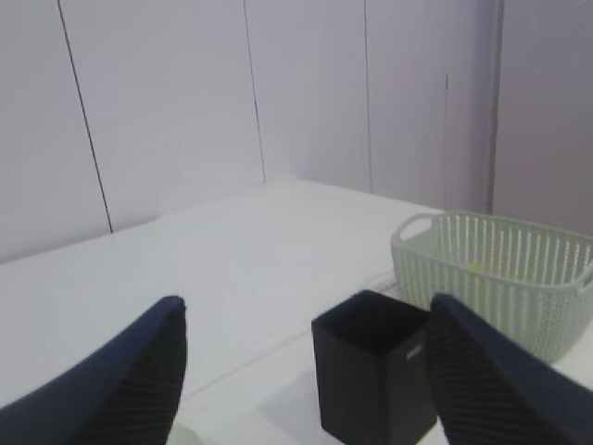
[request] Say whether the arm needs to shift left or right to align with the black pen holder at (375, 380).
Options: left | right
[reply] right
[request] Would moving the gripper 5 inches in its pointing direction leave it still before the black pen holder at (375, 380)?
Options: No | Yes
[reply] Yes
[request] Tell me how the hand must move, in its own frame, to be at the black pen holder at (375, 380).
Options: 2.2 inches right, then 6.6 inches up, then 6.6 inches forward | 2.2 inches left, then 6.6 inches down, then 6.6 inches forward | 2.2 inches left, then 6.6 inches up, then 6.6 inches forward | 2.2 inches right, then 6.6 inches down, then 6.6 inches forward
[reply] 2.2 inches right, then 6.6 inches down, then 6.6 inches forward
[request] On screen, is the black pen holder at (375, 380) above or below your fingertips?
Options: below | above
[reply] below
